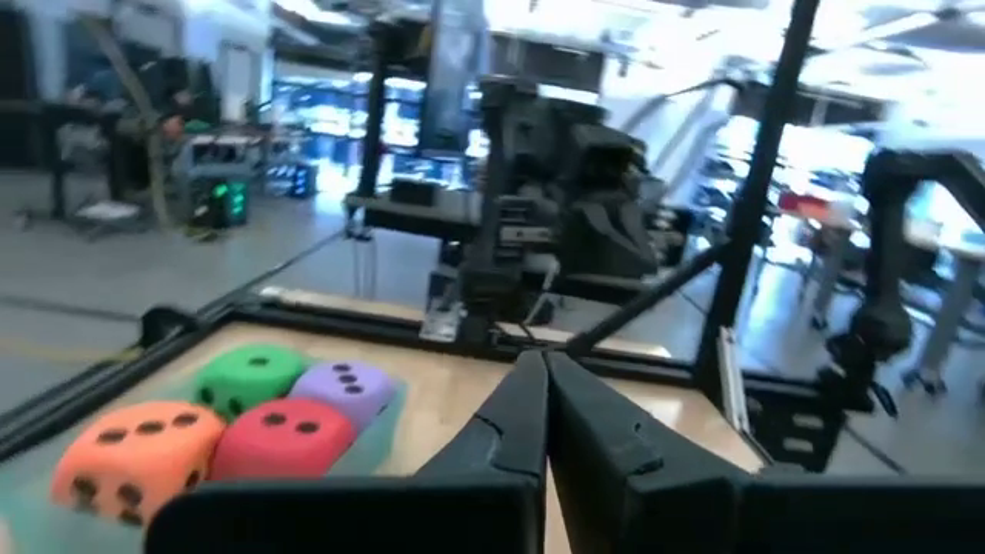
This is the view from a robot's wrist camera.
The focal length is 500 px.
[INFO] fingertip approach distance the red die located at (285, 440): 196 mm
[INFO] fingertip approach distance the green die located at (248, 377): 280 mm
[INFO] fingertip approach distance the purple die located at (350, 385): 290 mm
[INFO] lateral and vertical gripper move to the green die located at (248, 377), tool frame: Left: 227 mm, then down: 169 mm
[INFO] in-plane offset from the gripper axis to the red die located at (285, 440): Left: 161 mm, then down: 170 mm
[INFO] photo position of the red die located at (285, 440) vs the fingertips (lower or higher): Lower
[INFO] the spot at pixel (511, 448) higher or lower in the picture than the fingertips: Lower
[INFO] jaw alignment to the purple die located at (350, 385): Left: 142 mm, then down: 183 mm
